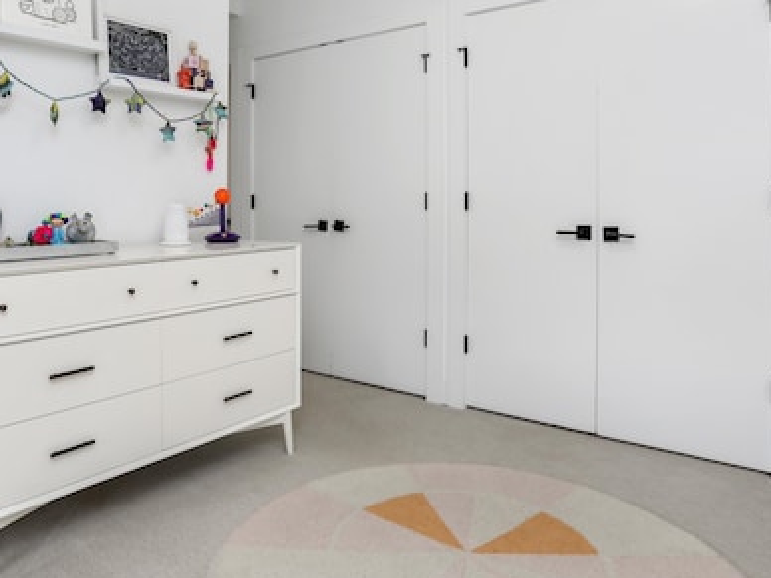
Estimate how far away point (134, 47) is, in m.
2.557
